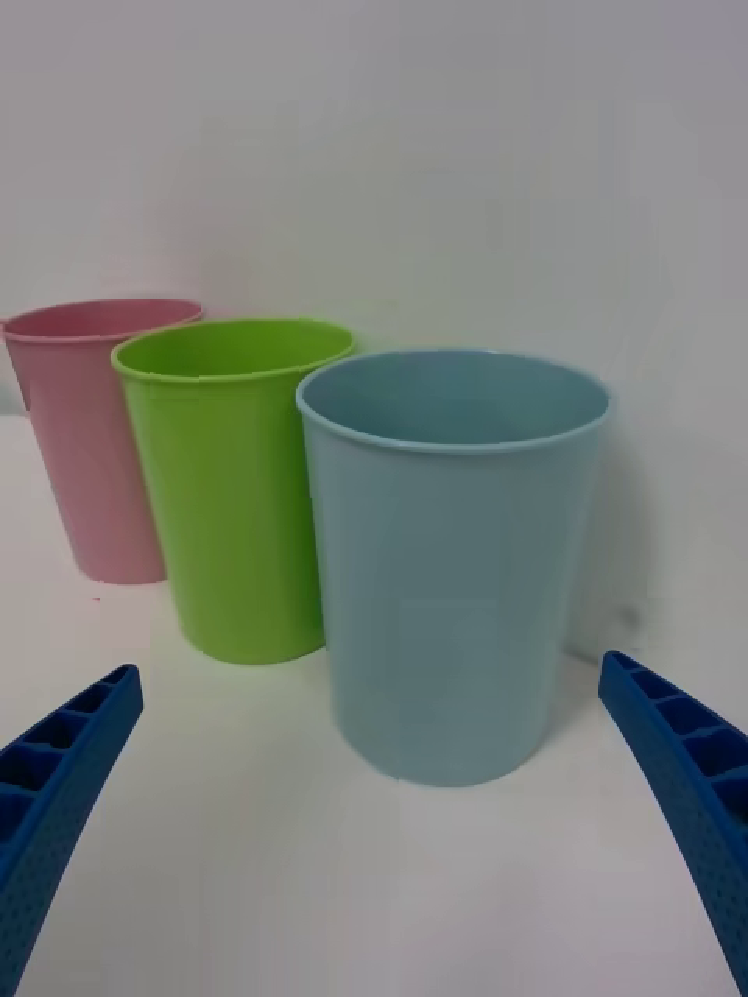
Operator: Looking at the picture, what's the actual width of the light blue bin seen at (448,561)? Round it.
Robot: Side to side, the width of the light blue bin seen at (448,561) is about 14 centimetres.
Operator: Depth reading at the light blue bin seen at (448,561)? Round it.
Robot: The distance from the camera to the light blue bin seen at (448,561) comes out to 29 centimetres.
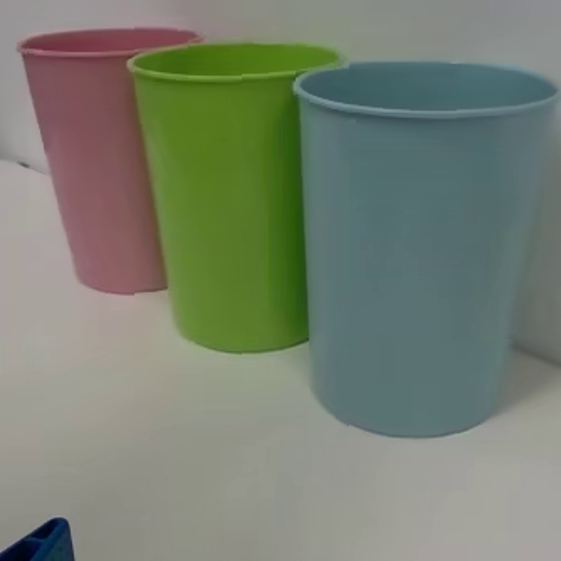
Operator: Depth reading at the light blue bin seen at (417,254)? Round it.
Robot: The distance from the camera to the light blue bin seen at (417,254) comes out to 39 centimetres.
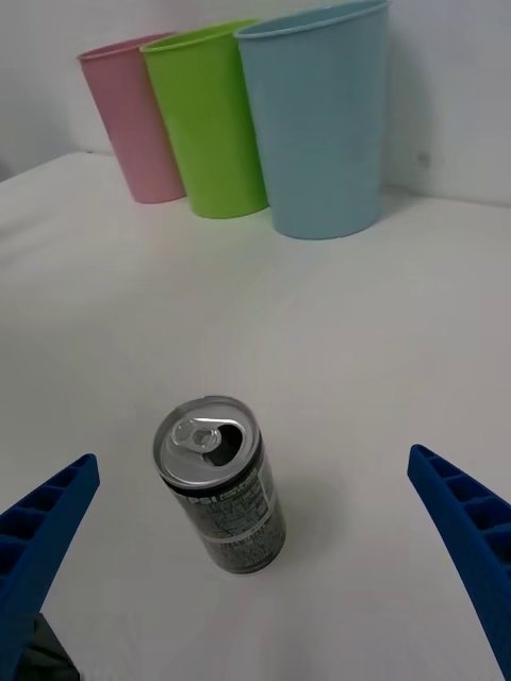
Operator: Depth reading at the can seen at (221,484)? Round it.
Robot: The distance from the camera to the can seen at (221,484) comes out to 18 centimetres.
